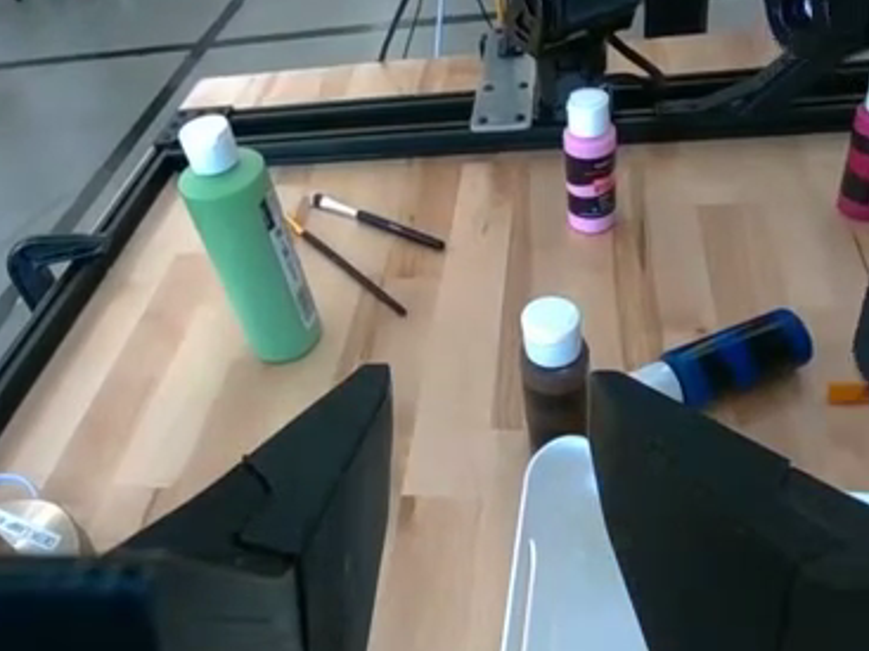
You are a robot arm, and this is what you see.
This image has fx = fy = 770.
Measured across, the teal bottle near (228, 190) comes to 4.6 cm.
The teal bottle near (228, 190) sits 41.3 cm from the camera.
The picture puts the dark bottle near (552, 349) at a depth of 35.0 cm.
